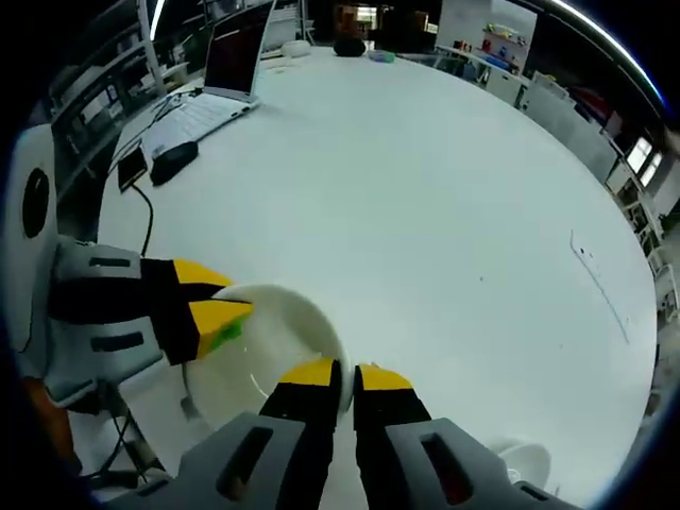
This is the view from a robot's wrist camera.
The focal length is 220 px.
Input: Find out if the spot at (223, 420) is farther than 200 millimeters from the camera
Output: no
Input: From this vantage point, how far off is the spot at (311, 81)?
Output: Roughly 45.2 centimeters.
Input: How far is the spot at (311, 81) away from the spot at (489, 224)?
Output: My estimate is 54.3 centimeters.
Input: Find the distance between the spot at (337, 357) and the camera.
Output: Roughly 10.2 centimeters.
